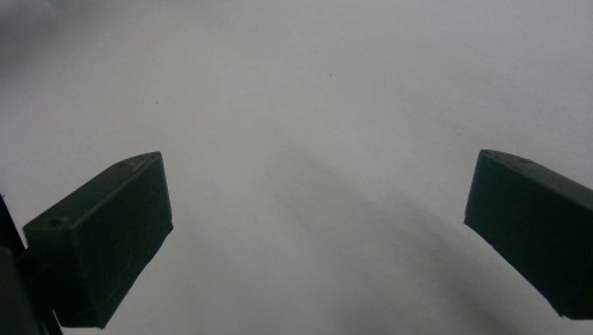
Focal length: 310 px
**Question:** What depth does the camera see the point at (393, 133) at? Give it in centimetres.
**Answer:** 14.3 centimetres.

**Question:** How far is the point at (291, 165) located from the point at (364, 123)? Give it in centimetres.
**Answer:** 4.1 centimetres.

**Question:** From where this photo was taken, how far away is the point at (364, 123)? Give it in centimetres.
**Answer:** 15.0 centimetres.

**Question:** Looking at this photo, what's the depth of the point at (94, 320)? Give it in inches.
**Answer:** 2.3 inches.

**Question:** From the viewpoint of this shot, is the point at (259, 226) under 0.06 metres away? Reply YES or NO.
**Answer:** NO.

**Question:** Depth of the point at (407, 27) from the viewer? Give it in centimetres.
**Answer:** 16.6 centimetres.

